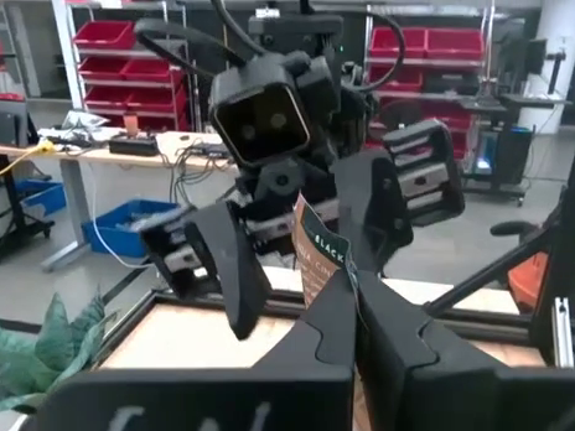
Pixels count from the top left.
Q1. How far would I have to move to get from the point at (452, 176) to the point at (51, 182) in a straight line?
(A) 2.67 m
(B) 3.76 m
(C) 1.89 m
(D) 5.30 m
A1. (B) 3.76 m

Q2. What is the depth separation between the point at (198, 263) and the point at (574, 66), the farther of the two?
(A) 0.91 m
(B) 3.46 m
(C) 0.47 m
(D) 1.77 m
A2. (B) 3.46 m

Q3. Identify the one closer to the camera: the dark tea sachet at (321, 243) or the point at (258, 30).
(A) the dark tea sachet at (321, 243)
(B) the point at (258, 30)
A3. (A) the dark tea sachet at (321, 243)

